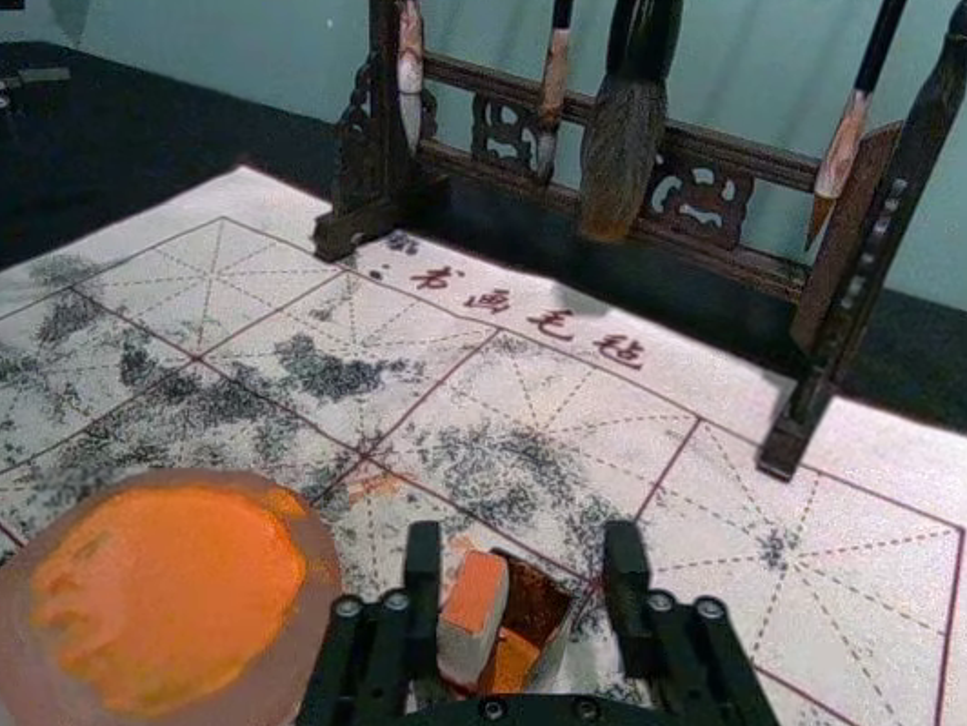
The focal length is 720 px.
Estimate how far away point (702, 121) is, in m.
0.41
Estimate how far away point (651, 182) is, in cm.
31.2
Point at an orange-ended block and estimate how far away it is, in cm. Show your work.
Pixel: (471, 614)
Edge pixels: (447, 678), (496, 555)
Apparent size = sqrt((496 - 447)^2 + (678 - 555)^2) = 132 px
Physical size: about 2.9 cm
Depth = focal length * physical size / apparent size = 720 * 2.9 / 132 = 15.8 cm
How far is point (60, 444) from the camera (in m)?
0.27
